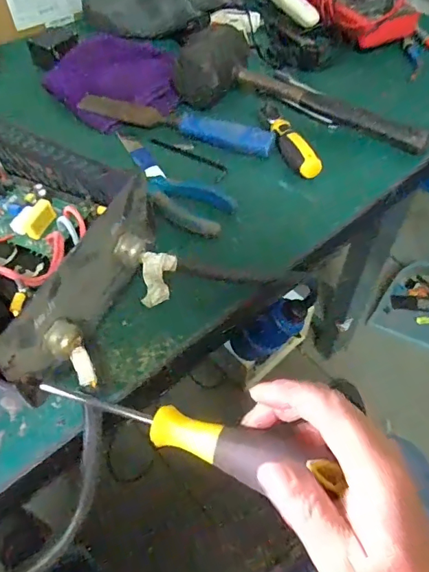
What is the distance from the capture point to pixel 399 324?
4.384 feet

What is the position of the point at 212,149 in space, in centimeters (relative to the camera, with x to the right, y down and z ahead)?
(-0.3, -14.9, 50.0)

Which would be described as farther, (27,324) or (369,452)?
(27,324)

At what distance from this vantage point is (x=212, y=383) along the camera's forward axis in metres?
1.139

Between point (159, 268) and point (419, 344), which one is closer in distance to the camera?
point (159, 268)

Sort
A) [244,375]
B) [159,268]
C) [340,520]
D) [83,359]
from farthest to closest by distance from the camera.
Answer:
[244,375] → [159,268] → [83,359] → [340,520]

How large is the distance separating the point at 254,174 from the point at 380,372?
1060 mm

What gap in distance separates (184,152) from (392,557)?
1.374 feet

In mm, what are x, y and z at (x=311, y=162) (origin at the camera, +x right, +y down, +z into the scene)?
(97, -124, 462)

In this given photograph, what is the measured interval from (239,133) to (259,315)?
21.2 centimetres

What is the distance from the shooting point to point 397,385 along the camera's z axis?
4.457 ft

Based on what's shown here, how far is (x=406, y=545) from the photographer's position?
0.670 ft

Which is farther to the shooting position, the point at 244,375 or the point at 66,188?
the point at 244,375

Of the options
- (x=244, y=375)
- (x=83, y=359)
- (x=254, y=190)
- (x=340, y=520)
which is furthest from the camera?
(x=244, y=375)

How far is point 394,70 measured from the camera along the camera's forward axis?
62.6 centimetres

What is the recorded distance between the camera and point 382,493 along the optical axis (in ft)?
0.680

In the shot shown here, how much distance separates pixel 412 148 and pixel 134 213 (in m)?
0.313

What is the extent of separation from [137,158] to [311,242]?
213mm

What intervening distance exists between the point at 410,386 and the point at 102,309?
121.9cm

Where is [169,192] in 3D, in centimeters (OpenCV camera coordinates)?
(-4.5, -9.3, 45.5)

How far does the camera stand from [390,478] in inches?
8.22

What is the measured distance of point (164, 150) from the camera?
0.504 meters

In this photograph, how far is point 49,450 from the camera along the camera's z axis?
1.066 ft
